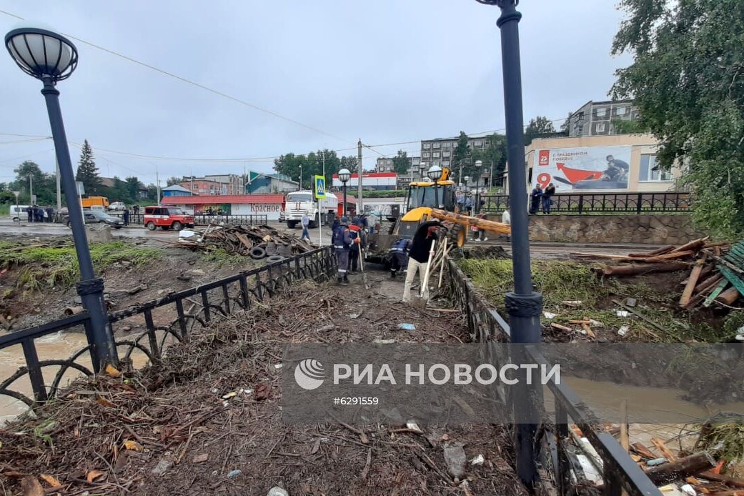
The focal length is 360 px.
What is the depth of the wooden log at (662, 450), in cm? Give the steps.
Edge pixels: (652, 437), (674, 461)
Real size: about 32.8 cm
Apparent size = sqrt((674 - 652)^2 + (461 - 437)^2) = 33 px
Depth = focal length * real size / apparent size = 360 * 32.8 / 33 = 357.8 cm
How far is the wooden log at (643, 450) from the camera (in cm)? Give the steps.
Edge pixels: (631, 443), (656, 458)
Real size: about 29.2 cm
Apparent size = sqrt((656 - 631)^2 + (458 - 443)^2) = 29 px
Depth = focal length * real size / apparent size = 360 * 29.2 / 29 = 362.5 cm
